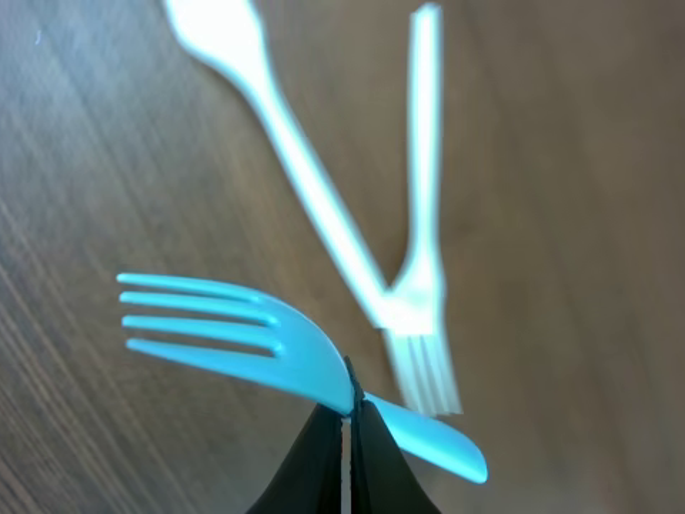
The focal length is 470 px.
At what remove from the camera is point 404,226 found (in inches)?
7.69

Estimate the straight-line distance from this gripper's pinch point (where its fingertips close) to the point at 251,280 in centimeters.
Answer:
8.5

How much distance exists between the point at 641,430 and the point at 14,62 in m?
0.345

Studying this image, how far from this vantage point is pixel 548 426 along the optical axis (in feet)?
0.776

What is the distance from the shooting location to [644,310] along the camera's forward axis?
0.267m

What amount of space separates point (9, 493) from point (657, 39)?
1.206 feet

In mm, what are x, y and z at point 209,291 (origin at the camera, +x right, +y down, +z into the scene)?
(-46, 12, 162)

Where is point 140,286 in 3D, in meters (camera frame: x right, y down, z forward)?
(-0.066, 0.010, 0.153)

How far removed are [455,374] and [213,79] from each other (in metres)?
0.158

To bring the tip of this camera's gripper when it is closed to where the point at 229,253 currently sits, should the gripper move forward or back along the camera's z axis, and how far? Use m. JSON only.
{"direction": "forward", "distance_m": 0.070}

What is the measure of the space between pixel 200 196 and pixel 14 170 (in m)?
0.054

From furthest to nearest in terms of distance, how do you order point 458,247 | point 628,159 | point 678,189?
point 678,189 > point 628,159 > point 458,247

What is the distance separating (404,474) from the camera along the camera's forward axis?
0.064 metres

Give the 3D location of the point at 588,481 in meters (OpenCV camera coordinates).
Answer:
(0.137, 0.125, 0.252)

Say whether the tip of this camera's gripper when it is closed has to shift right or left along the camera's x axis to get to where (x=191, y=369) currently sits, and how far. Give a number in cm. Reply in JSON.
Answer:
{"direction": "left", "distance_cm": 5.3}

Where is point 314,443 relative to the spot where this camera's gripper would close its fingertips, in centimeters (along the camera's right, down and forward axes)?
(-0.5, -0.5, -2.2)

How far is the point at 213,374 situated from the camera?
16.4 cm

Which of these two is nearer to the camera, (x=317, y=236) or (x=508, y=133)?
(x=317, y=236)

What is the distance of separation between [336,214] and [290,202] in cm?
1.9

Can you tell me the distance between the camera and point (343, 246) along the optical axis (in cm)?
18.4

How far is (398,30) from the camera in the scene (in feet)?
0.627

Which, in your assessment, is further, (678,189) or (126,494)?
(678,189)

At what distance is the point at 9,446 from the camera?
139 mm

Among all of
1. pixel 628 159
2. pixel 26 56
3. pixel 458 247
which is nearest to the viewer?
pixel 26 56

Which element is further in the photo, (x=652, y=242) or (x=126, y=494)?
(x=652, y=242)

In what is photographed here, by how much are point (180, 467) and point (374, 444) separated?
0.380ft

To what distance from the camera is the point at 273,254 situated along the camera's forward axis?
172 millimetres
